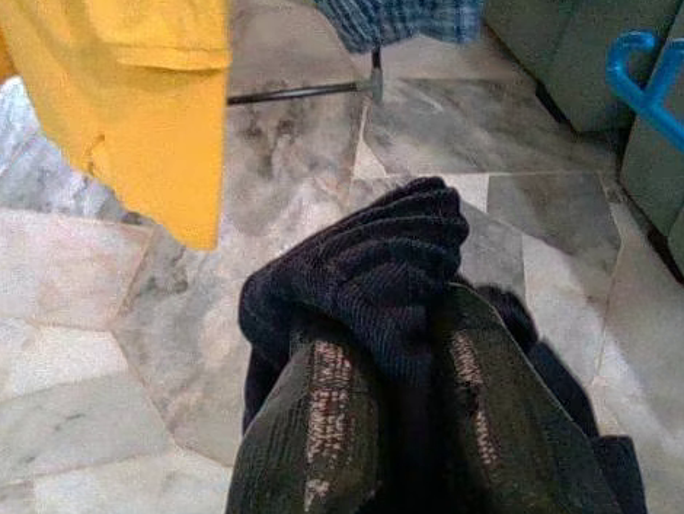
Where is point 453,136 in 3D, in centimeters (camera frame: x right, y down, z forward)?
(21.8, -23.7, 115.1)

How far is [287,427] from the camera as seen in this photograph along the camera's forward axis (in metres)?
0.062

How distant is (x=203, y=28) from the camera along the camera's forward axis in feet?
1.472

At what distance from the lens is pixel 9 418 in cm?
76.2

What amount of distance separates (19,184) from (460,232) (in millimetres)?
1094

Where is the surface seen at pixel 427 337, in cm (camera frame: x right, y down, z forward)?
(1.1, 1.1, 7.6)

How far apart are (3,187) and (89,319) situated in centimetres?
33.7

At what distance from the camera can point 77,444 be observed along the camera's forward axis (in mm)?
744

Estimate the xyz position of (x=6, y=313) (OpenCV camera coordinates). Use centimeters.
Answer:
(-49.1, 8.3, 85.7)

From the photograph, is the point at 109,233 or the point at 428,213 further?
the point at 109,233

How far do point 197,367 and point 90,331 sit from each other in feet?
0.555

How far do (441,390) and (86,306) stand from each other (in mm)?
894

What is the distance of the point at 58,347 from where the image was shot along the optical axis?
0.827m

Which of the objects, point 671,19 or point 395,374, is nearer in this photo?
point 395,374

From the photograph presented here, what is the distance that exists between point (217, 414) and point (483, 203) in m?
0.578

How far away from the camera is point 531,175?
3.572 ft

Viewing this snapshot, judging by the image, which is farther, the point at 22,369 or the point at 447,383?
the point at 22,369

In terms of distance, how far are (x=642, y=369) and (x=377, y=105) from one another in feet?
2.288

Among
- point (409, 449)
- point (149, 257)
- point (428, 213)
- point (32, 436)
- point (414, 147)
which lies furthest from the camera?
point (414, 147)

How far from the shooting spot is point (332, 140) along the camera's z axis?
3.691ft

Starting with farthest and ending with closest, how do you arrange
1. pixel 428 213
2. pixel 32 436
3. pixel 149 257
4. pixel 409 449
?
pixel 149 257, pixel 32 436, pixel 428 213, pixel 409 449

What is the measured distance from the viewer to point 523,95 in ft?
4.078

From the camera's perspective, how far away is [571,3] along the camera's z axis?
1035mm
